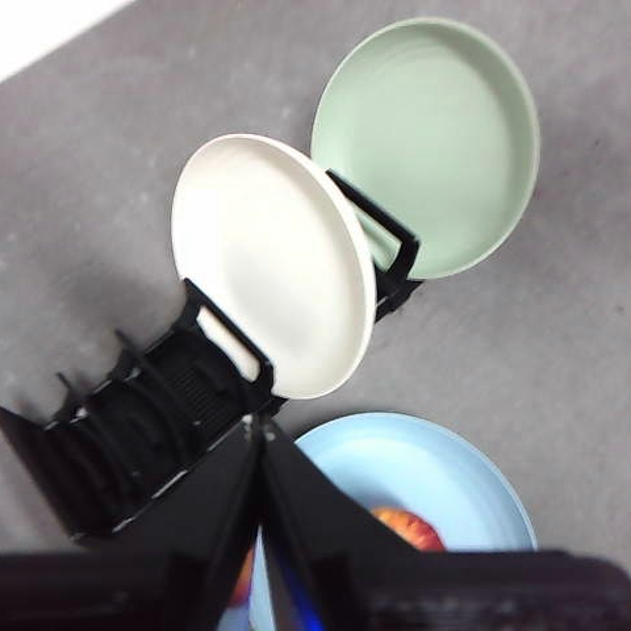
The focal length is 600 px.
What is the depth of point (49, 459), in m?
0.438
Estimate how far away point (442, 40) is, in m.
0.446
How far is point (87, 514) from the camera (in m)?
0.414
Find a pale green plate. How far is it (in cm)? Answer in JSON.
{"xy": [427, 117], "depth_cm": 47.8}
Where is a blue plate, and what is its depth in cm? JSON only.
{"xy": [401, 460], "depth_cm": 45.7}
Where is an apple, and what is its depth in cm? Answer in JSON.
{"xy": [408, 519], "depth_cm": 38.7}
